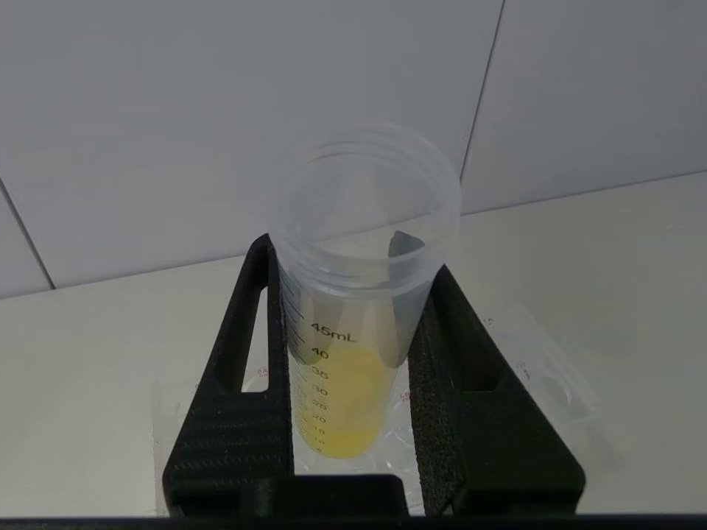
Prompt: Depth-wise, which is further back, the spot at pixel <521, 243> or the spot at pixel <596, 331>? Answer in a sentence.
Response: The farther one is the spot at pixel <521, 243>.

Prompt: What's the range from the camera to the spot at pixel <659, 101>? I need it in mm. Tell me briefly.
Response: Roughly 511 millimetres from the viewpoint.

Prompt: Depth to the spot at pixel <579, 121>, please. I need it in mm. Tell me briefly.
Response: Approximately 490 millimetres.

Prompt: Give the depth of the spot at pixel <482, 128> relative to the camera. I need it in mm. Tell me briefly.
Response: Roughly 454 millimetres from the viewpoint.

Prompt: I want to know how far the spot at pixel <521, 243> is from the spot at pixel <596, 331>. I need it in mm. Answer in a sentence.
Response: They're about 116 millimetres apart.

